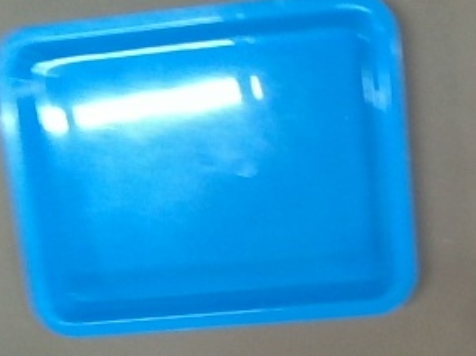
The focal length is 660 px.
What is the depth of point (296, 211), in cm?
57.1
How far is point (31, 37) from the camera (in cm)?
53.1
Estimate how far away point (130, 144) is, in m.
0.568
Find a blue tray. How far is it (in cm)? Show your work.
Position in the image: (211, 159)
Endpoints: (10, 181), (407, 149)
Span in pixels = sqrt((407 - 10)^2 + (181 - 149)^2) = 398 px
True span: about 33.8 cm
Depth = focal length * true span / span in pixels = 660 * 33.8 / 398 = 56.1 cm
